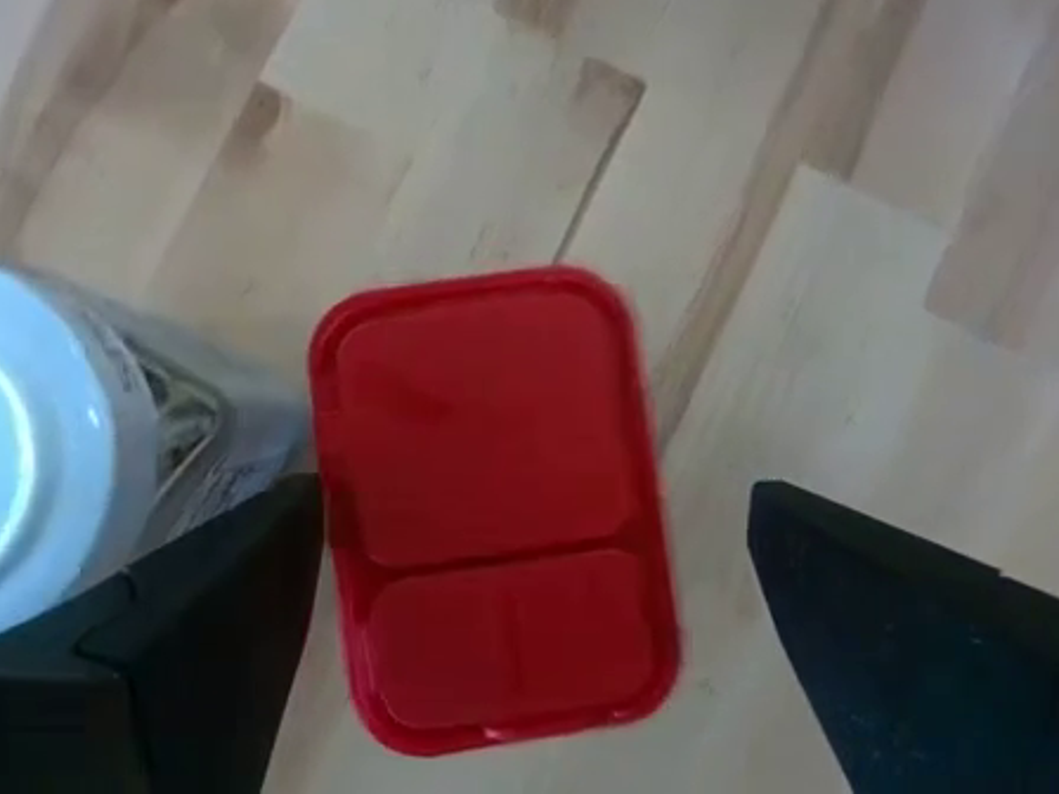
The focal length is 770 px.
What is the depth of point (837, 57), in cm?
19.6
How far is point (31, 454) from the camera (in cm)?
7.7
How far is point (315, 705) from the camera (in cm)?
18.2
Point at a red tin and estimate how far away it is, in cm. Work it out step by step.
Position in the image: (495, 499)
Edges: (461, 279), (524, 741)
Span in the image = √((524 - 461)² + (741 - 279)²) = 466 px
Real span ≈ 6.4 cm
Depth = focal length · real span / span in the image = 770 · 6.4 / 466 = 10.6 cm
